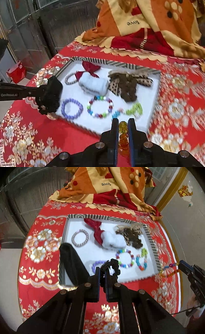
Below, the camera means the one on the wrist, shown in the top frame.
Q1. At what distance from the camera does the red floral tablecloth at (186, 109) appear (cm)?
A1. 24.4 cm

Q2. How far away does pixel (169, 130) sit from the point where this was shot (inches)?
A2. 8.7 in

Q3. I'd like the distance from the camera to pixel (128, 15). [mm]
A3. 502 mm

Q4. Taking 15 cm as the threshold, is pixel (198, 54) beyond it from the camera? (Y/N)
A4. Y

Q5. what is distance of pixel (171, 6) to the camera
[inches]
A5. 14.6 in

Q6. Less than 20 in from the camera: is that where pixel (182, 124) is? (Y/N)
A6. Y

